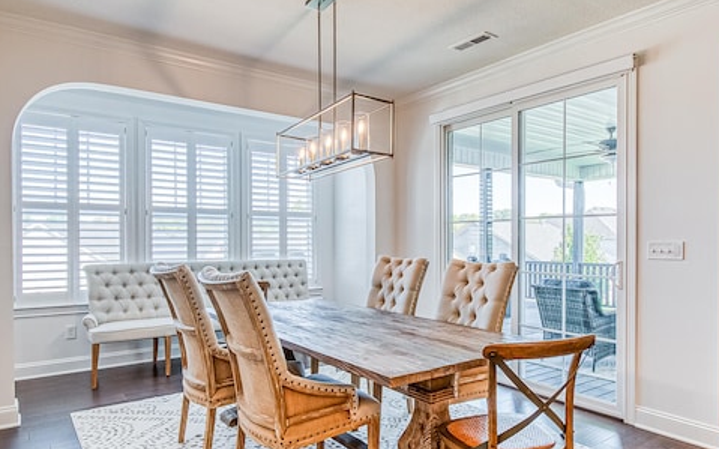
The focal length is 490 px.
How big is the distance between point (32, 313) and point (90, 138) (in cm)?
170

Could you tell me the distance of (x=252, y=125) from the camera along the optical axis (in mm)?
5658

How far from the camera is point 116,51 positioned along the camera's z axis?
12.2ft

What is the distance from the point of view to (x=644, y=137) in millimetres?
3158

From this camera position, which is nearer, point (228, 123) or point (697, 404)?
point (697, 404)

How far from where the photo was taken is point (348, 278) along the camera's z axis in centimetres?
582

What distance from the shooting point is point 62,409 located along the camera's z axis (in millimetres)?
3504

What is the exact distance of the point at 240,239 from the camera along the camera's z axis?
5.59 meters

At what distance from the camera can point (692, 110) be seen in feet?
9.59

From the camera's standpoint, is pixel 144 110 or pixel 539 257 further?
pixel 144 110

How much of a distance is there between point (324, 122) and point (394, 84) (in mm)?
767

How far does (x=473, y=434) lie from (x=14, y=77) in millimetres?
3598

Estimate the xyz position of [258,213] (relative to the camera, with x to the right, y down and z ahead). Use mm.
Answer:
(-1165, -114, 5721)

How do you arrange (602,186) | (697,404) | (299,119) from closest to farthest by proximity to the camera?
(697,404) → (602,186) → (299,119)

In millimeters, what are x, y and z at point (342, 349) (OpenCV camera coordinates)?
(-73, 563, 2177)

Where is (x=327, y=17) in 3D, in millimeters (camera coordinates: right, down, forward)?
(-210, -1393, 3375)

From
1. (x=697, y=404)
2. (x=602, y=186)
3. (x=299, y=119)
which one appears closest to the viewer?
(x=697, y=404)

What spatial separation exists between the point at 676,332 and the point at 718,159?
41.5 inches

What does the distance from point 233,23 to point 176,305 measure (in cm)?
198

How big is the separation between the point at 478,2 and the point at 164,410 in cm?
345

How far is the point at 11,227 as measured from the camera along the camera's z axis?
3.32 m

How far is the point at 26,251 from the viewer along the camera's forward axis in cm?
449

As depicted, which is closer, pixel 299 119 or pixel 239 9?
pixel 239 9
